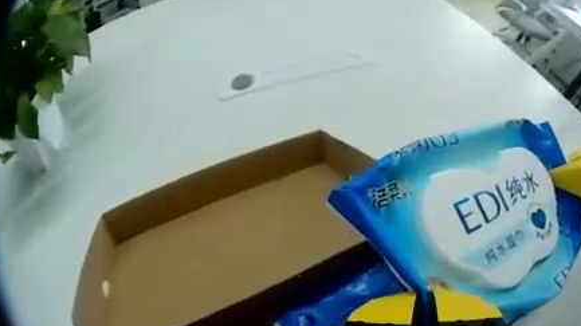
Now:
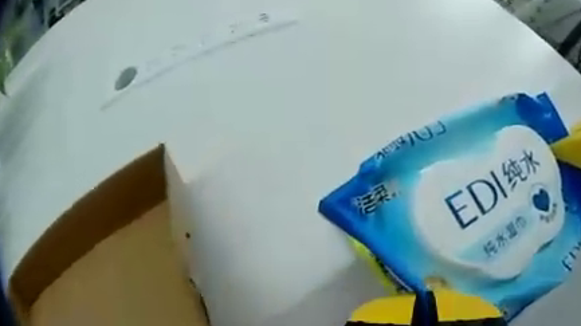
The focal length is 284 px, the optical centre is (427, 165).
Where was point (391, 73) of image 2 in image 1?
[448, 106]
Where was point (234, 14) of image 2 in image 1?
[328, 48]
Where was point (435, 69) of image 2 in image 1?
[475, 105]
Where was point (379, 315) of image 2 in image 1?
on the gripper
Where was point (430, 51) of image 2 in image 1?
[471, 93]
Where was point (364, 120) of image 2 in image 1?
[435, 134]
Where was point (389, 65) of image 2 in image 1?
[446, 101]
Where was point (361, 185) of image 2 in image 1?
moved
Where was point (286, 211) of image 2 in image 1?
hidden
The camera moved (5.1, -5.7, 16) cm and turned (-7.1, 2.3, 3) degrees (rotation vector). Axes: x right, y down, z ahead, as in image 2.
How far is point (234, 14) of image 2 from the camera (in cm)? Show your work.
Same point in image 1: (328, 48)
Lens distortion: too large to triangulate
Estimated depth: about 28.9 cm
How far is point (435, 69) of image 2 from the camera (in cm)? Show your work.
Same point in image 1: (475, 105)
Lens distortion: small
With the camera's turn undone = (475, 105) rotated by (7.1, -2.3, -3) degrees = (461, 65)
Parallax in x = 461 - 435 = 26 px
Pixels from centre = 461 - 427 = 34 px
Depth = (focal length * move right - pixels from centre * move ahead) / parallax = (284 * 5.1 - 34 * 16) / 26 = (1448.4 - 544) / 26 = 904.4 / 26 = 34.8 cm
